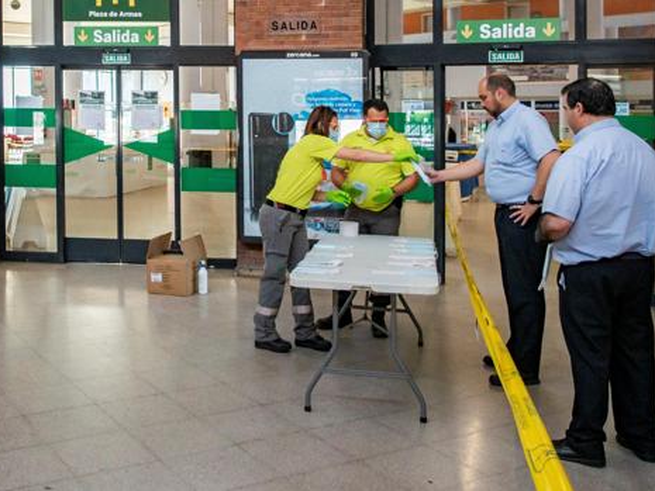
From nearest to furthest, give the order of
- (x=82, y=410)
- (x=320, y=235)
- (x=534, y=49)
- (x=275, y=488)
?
(x=275, y=488)
(x=82, y=410)
(x=320, y=235)
(x=534, y=49)

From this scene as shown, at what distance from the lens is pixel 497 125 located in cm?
549

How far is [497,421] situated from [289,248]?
6.36ft

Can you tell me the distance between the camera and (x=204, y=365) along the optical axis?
19.3 feet

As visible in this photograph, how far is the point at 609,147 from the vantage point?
13.4ft

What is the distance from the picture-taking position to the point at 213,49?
954 centimetres

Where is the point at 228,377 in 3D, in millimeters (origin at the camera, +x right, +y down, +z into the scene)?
(-587, 789, 5608)

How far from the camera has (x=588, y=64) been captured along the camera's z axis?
856cm

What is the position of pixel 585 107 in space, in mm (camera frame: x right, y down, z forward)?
(1136, -609, 4228)

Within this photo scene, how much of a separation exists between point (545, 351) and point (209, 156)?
449 centimetres

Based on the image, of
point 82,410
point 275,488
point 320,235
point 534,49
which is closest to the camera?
point 275,488

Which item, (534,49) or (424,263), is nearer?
(424,263)

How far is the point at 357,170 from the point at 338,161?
0.14m

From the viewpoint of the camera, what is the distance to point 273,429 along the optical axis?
4676mm

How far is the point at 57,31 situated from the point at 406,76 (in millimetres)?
3693

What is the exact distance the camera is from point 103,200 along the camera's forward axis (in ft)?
32.8

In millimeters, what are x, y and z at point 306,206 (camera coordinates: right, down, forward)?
(-139, -258, 6188)

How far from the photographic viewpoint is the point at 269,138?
9.12 meters

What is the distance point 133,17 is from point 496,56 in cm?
372

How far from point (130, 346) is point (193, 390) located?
46.2 inches

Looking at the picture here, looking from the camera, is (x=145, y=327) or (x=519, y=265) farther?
(x=145, y=327)

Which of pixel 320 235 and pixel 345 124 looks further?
pixel 345 124

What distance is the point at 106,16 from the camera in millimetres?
9695
